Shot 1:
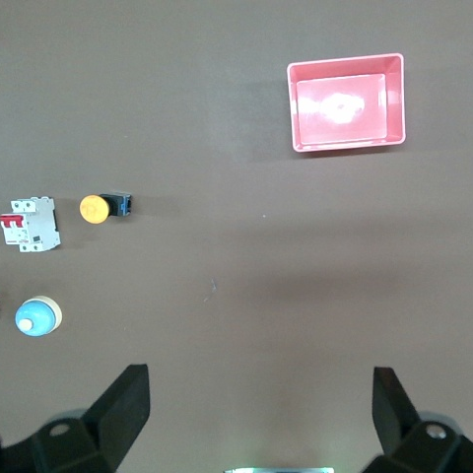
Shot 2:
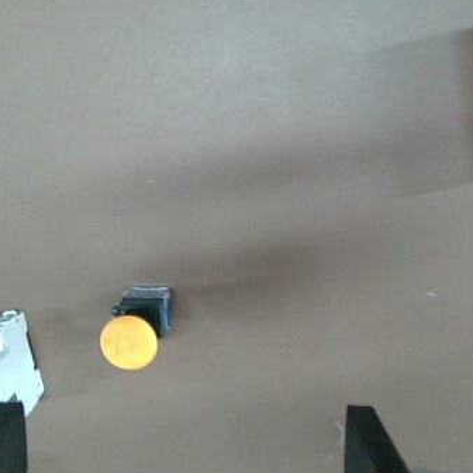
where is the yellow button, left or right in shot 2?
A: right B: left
B
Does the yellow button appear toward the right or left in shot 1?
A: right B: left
B
